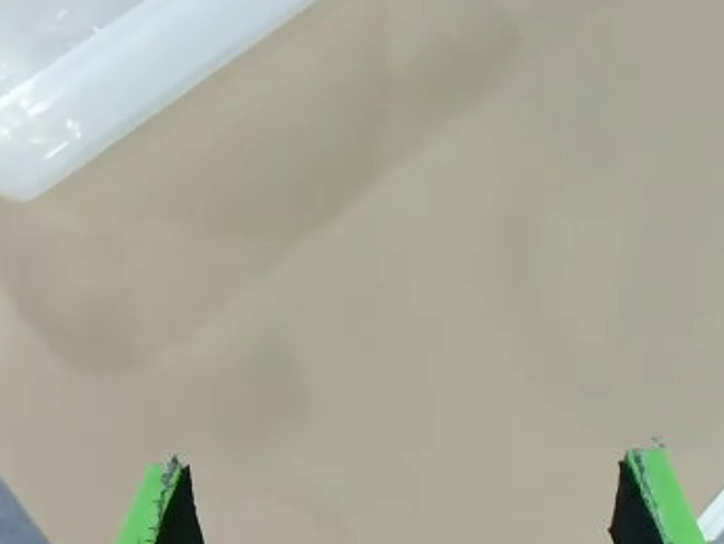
The point at (409, 167) is at a depth of 42.0 centimeters.
The range from the camera to the point at (455, 155) is 42.5 centimeters.
Of the point at (49, 82) and the point at (234, 126), the one nearer the lens is the point at (49, 82).
From where the picture was taken, the point at (230, 134) is about 41.4 centimeters away.
The point at (7, 17) is at a depth of 40.8 centimeters.
The camera sees the point at (457, 503) at a depth of 37.2 centimeters.
